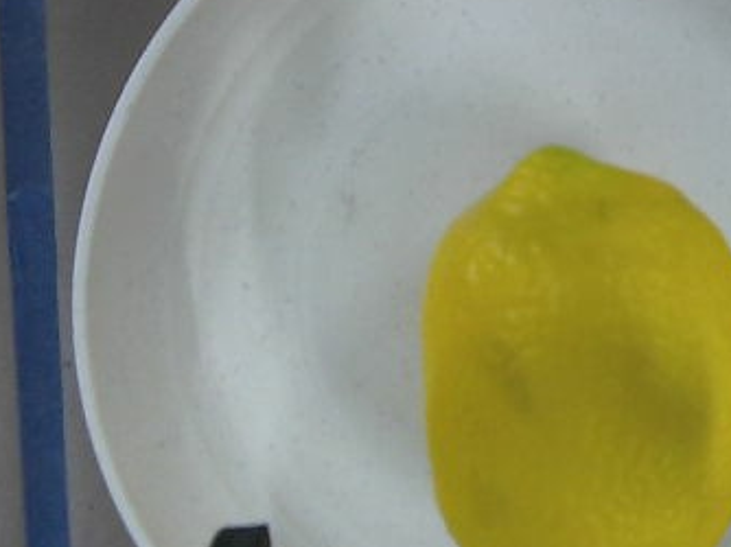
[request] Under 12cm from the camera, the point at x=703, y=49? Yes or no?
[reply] No.
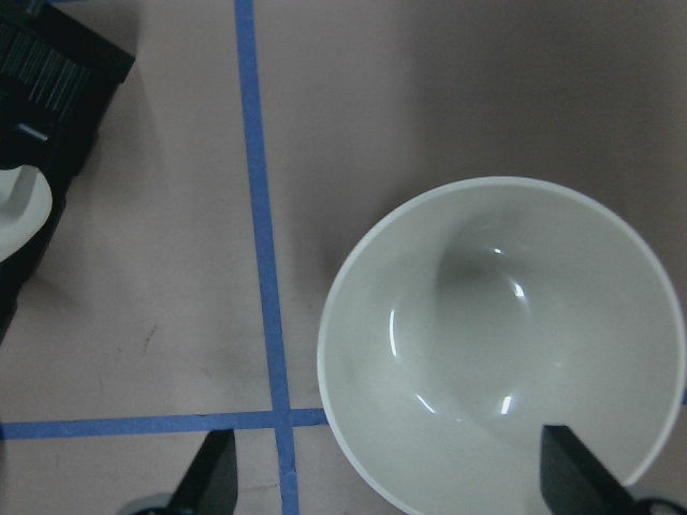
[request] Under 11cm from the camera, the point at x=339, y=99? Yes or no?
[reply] No.
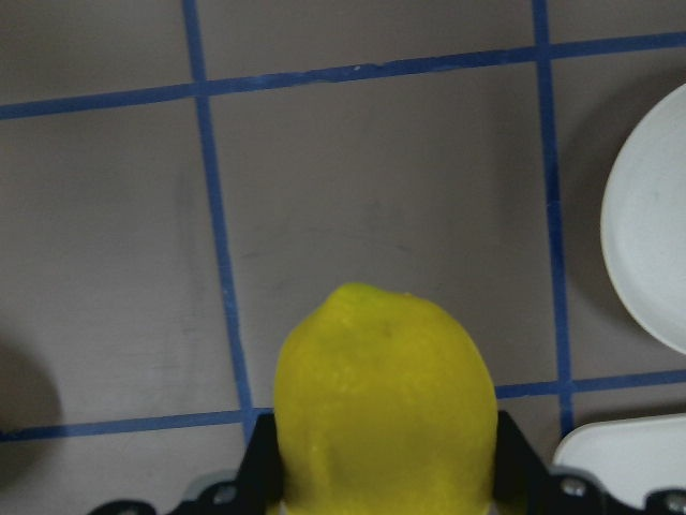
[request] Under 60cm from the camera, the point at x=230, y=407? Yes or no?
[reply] Yes.
